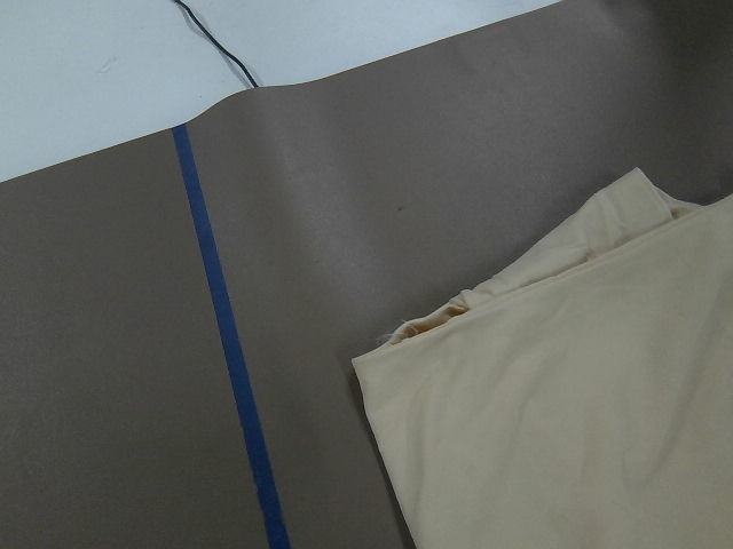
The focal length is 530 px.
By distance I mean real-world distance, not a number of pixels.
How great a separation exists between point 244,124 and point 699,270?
29.4cm

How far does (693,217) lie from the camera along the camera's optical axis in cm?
30.5

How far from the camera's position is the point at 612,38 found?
0.366 m

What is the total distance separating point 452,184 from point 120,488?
10.06 inches

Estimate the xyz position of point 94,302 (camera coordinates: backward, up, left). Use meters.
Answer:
(-0.323, -0.015, 0.165)

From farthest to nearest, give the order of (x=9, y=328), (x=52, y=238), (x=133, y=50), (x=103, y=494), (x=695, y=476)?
(x=133, y=50) → (x=52, y=238) → (x=9, y=328) → (x=103, y=494) → (x=695, y=476)

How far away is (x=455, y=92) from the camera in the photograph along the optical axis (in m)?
0.359

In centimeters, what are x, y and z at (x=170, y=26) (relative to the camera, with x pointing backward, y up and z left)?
(-55.0, 26.0, 20.4)

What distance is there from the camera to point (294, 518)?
26.8 centimetres

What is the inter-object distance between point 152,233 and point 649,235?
298 millimetres

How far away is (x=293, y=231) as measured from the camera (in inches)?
12.97

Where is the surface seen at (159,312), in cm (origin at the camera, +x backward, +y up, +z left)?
(-31.6, -2.1, 12.3)

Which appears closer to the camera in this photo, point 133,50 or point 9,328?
point 9,328

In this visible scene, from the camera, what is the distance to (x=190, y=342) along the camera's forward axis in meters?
0.308

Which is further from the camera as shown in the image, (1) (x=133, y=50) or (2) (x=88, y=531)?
(1) (x=133, y=50)

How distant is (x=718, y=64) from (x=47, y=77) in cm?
58.8

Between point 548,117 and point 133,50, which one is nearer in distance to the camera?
point 548,117

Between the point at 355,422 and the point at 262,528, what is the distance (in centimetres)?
6.9

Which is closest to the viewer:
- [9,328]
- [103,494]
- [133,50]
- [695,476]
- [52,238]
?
[695,476]

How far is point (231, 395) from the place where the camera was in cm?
29.4

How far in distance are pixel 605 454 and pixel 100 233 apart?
32.1 centimetres

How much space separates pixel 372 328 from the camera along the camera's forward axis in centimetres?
30.2

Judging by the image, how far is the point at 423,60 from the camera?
37.2 cm
